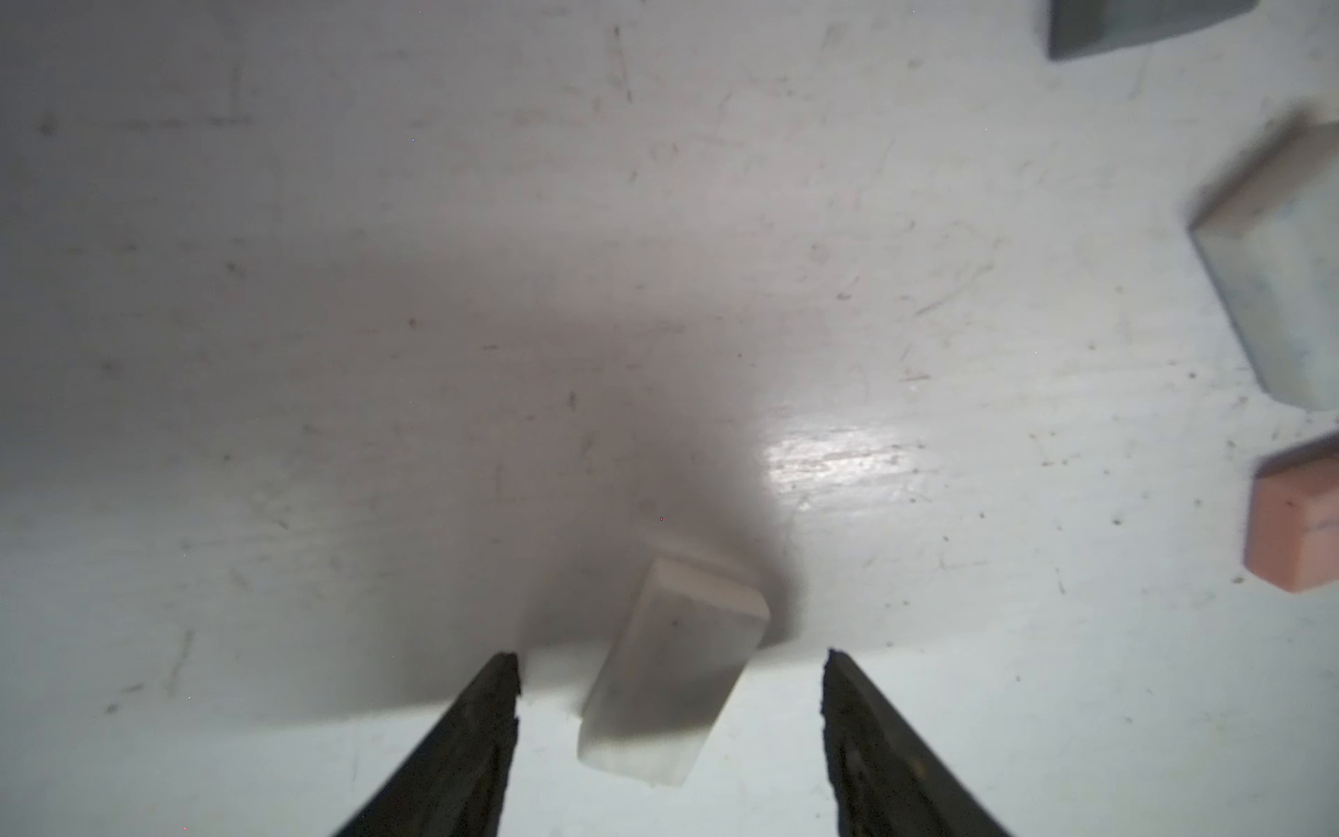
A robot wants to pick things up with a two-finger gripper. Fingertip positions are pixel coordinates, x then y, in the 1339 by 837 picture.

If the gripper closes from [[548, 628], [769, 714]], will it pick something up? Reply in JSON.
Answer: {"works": true}

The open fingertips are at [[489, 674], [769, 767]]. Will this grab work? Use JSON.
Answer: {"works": true}

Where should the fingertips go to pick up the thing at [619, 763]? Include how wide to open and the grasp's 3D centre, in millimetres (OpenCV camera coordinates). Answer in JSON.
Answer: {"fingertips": [[559, 639], [764, 697]], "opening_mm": 48, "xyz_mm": [0, 53, 102]}

